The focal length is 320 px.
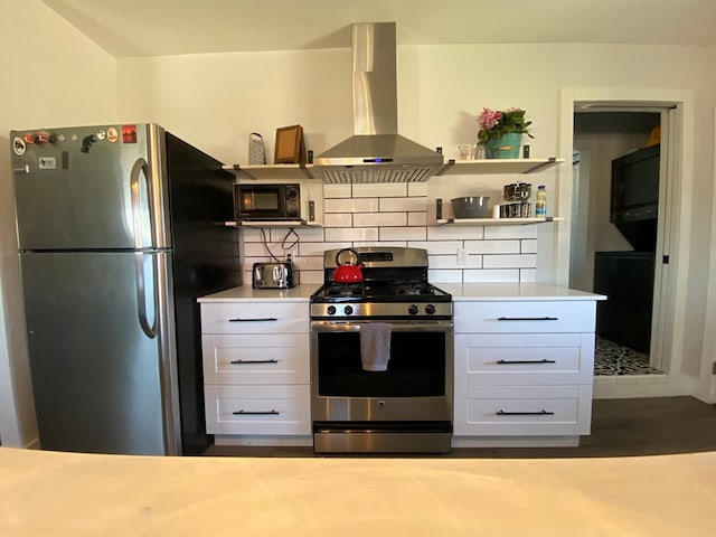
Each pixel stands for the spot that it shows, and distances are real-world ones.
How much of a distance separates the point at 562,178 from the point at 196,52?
109 inches

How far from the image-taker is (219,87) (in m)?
2.32

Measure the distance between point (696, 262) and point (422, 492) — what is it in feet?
9.99

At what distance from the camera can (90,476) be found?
19.1 inches

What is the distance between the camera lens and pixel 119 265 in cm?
151

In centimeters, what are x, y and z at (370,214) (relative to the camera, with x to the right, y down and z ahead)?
(9, -40, 231)

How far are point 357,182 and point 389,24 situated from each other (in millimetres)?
982

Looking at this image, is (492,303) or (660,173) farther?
(660,173)

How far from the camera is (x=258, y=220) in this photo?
203cm

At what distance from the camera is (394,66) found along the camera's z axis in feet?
6.58

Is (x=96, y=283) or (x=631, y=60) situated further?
(x=631, y=60)

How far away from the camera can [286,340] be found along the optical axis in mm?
1763

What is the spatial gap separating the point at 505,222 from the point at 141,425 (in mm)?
2349

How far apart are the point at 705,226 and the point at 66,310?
4023 millimetres

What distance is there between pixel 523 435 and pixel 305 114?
8.27ft

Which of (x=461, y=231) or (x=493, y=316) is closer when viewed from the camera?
(x=493, y=316)

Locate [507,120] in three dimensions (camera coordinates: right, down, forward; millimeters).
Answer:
(960, -953, 2027)

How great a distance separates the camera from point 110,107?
2305 mm

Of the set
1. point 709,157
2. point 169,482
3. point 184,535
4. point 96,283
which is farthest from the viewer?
point 709,157

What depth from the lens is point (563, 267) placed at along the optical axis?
7.50 feet

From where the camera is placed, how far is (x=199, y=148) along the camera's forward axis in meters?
2.33

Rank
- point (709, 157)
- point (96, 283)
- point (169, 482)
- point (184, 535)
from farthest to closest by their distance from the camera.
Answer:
1. point (709, 157)
2. point (96, 283)
3. point (169, 482)
4. point (184, 535)

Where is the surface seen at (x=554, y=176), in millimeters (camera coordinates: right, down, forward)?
(1405, -660, 2256)
